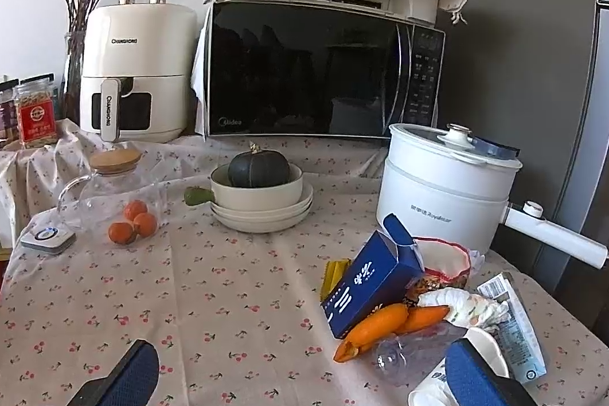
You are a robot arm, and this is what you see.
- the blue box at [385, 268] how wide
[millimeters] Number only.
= 60
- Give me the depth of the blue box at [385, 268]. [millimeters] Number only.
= 314
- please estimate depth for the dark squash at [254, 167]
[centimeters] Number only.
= 55.1
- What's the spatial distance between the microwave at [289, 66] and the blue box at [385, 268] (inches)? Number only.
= 17.0
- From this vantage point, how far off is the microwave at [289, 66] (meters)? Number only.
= 0.568
